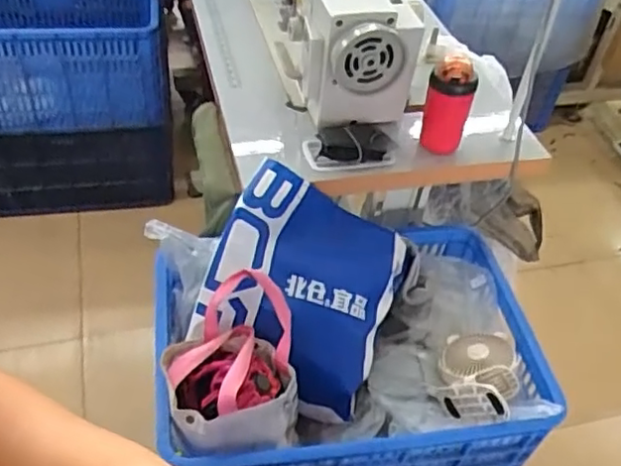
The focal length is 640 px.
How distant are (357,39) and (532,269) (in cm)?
121.3

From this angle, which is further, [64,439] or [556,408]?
[556,408]

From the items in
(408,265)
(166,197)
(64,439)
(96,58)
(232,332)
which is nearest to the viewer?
(64,439)

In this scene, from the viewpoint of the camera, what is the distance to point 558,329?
6.133 feet

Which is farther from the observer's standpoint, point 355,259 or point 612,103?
point 612,103

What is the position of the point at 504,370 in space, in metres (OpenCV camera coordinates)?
(0.287, 0.203, 0.942)

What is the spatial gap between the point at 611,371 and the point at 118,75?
1.565m

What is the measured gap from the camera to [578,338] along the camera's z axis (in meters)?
1.861

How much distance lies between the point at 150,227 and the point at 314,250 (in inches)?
9.92

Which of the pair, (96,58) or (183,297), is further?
(96,58)

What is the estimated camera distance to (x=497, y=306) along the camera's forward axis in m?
1.101

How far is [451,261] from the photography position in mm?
1142

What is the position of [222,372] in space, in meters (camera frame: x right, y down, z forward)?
(-0.117, 0.186, 0.851)

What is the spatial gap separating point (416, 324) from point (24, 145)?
121.3cm

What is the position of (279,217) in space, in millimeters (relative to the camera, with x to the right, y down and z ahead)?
(-47, -23, 952)

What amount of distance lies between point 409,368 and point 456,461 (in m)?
0.155

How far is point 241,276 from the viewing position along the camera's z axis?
0.877 metres

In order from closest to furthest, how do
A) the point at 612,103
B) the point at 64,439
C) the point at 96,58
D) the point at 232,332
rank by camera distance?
the point at 64,439
the point at 232,332
the point at 96,58
the point at 612,103

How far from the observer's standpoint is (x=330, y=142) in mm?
1003

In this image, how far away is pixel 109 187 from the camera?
1887mm

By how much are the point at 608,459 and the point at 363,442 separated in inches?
36.76

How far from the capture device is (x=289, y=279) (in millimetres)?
940

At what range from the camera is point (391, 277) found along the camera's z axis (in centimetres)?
100.8
